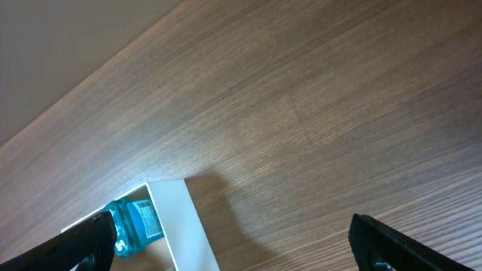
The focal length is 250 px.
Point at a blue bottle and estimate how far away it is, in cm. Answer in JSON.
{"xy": [136, 221], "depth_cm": 34.4}
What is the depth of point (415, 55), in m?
0.345
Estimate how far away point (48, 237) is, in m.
0.537
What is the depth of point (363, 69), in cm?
36.5
